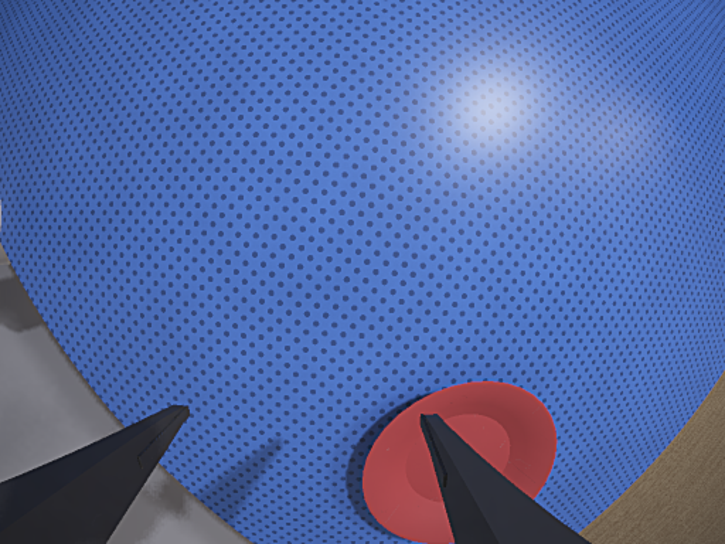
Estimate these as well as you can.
The distance of the plate at column 483, row 424 from the spot at pixel column 703, row 438 is about 192.7 cm.
The distance of the spot at pixel column 615, row 367 from the spot at pixel column 85, row 102 is about 48.6 cm.
The distance of the spot at pixel column 51, row 12 from the spot at pixel column 108, row 125 is about 17.4 cm.
The distance of the spot at pixel column 511, row 65 from the spot at pixel column 425, row 131 is about 9.0 cm.
